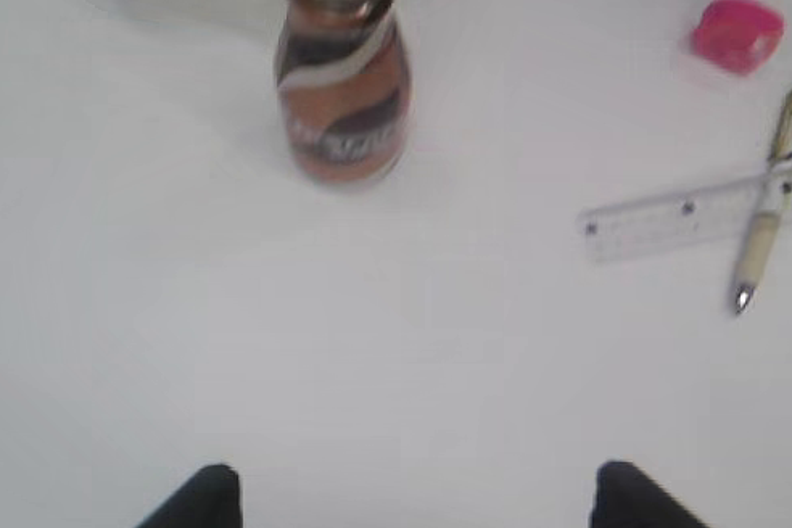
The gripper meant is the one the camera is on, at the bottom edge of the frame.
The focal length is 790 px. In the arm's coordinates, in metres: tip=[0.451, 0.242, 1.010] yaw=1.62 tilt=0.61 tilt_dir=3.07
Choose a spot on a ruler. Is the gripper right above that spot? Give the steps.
Ruler: at (660, 224)
Going straight down, the gripper lands at: (362, 511)
Error right in the picture ≈ 0.148 m
Error up in the picture ≈ 0.141 m
Picture right, in the arm's axes = (cos(yaw), sin(yaw)) = (cos(1.62), sin(1.62)) = (-0.049, 0.999)
Picture up, in the arm's axes = (-sin(yaw), cos(yaw)) = (-0.999, -0.049)
Move = error right * picture right + error up * picture up = 0.148 * (-0.049, 0.999) + 0.141 * (-0.999, -0.049) = (-0.148, 0.141) m
Goal = tip + move = (0.451, 0.242) + (-0.148, 0.141) = (0.303, 0.383) m
Distance to move = sqrt((-0.148)^2 + 0.141^2) = 0.204 m
Lined up (within 0.02 m)? 0.204 >= 0.02, so no
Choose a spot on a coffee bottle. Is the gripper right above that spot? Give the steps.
Coffee bottle: at (342, 63)
Going straight down, the gripper lands at: (362, 511)
Error right in the picture ≈ -0.013 m
Error up in the picture ≈ 0.158 m
Picture right, in the arm's axes = (cos(yaw), sin(yaw)) = (cos(1.62), sin(1.62)) = (-0.049, 0.999)
Picture up, in the arm's axes = (-sin(yaw), cos(yaw)) = (-0.999, -0.049)
Move = error right * picture right + error up * picture up = -0.013 * (-0.049, 0.999) + 0.158 * (-0.999, -0.049) = (-0.157, -0.021) m
Goal = tip + move = (0.451, 0.242) + (-0.157, -0.021) = (0.294, 0.221) m
Distance to move = sqrt((-0.157)^2 + (-0.021)^2) = 0.158 m
Lined up (within 0.02 m)? 0.158 >= 0.02, so no
